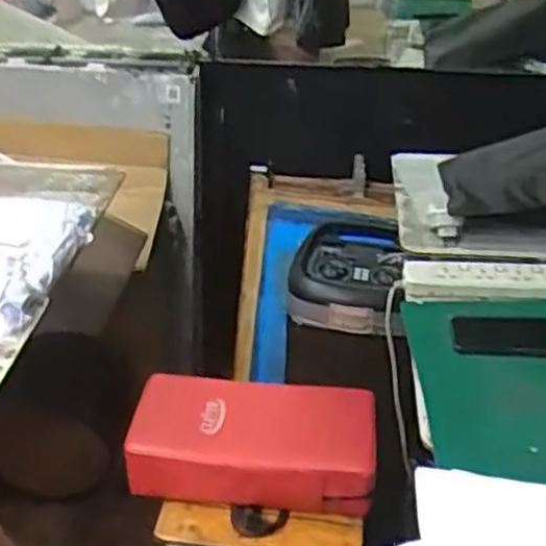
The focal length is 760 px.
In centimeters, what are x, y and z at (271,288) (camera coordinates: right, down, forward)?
(-0.4, 3.7, 188.1)

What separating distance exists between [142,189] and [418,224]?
0.702 metres

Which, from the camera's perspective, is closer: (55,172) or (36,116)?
(55,172)

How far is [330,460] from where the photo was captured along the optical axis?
1222 millimetres

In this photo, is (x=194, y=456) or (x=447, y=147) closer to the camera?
(x=194, y=456)

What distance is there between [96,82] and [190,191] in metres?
0.340

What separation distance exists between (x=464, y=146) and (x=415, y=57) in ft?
2.387

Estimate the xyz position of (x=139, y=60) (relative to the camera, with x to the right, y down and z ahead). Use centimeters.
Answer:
(-31.7, -50.3, 177.7)

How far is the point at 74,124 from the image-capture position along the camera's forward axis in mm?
1865

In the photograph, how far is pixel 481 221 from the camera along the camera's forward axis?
1.363 meters

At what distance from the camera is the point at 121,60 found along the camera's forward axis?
175.0 centimetres

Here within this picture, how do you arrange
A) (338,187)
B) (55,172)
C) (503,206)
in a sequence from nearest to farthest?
(503,206)
(55,172)
(338,187)

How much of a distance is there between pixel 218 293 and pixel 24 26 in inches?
36.92

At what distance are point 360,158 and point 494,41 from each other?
46.1 centimetres

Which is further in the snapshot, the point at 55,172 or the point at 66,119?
the point at 66,119

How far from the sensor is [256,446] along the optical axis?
1256 mm

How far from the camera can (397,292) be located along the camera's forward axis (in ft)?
4.093

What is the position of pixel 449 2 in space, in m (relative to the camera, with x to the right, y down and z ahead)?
(0.639, -0.977, 2.726)

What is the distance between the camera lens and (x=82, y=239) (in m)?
1.277

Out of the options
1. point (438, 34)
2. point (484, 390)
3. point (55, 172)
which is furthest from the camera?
point (438, 34)

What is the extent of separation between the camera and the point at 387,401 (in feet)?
4.438

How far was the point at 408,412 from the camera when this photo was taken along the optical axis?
4.387 ft

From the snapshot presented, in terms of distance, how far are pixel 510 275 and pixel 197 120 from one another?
87.8 cm
